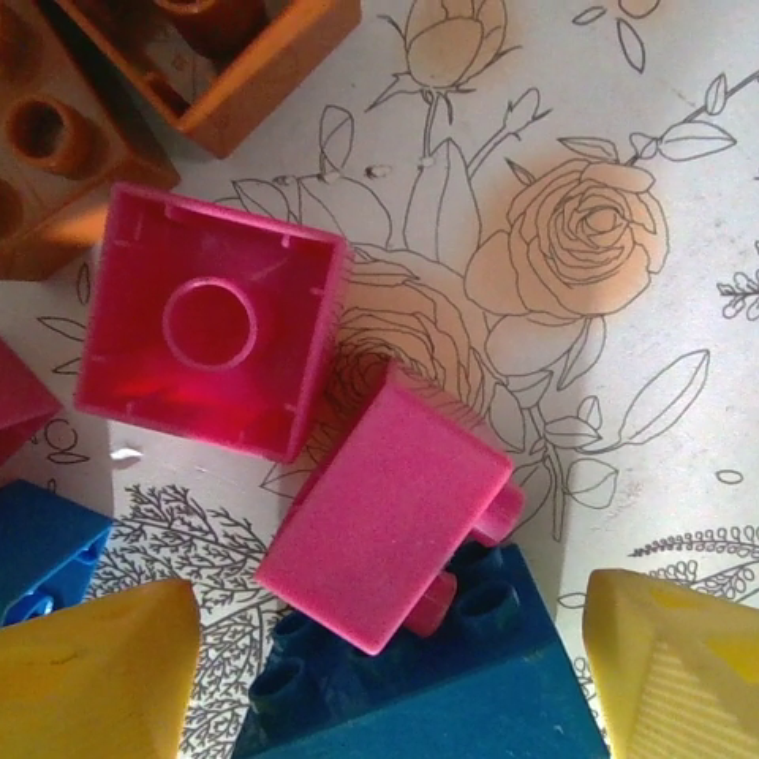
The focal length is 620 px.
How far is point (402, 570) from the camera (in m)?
0.077
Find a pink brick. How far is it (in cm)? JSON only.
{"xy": [413, 486], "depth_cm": 7.6}
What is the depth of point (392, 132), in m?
0.101
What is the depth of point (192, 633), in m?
0.092
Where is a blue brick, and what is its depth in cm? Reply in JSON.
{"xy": [10, 557], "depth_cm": 9.0}
